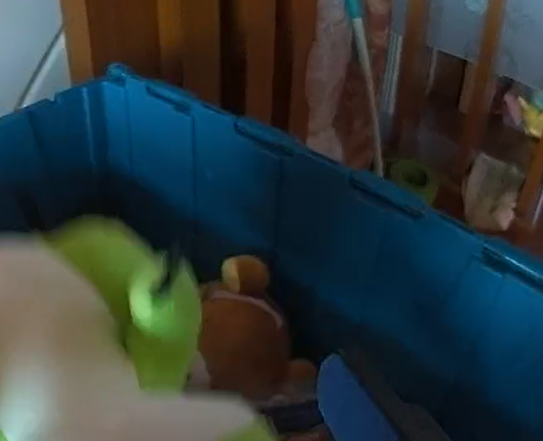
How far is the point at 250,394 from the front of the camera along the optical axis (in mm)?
440

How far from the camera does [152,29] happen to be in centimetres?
65.3

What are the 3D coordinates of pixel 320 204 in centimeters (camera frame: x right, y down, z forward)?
(4.1, -1.3, 41.9)

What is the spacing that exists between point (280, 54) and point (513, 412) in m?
0.725

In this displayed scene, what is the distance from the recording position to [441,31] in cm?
128.3

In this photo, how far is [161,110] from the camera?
495 millimetres

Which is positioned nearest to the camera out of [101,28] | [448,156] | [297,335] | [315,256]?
[315,256]

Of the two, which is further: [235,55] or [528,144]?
[528,144]

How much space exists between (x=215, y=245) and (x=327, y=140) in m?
0.698

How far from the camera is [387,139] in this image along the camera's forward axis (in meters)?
1.398

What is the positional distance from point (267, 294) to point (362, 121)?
0.831 m

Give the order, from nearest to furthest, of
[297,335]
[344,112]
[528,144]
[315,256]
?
[315,256]
[297,335]
[344,112]
[528,144]

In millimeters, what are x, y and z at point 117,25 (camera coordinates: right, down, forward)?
(-188, -255, 599)

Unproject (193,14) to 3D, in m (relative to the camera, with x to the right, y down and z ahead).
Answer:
(-0.095, -0.282, 0.650)

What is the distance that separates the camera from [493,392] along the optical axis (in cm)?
37.2

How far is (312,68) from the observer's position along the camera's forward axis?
967 mm

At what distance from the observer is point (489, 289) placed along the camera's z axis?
350 mm

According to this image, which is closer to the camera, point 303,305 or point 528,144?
point 303,305

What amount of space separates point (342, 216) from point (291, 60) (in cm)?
57.3

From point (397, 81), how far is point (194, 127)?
1.040m

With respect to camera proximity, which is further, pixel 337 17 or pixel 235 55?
pixel 337 17

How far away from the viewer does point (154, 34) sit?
0.659 metres

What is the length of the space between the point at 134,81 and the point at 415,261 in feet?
1.094
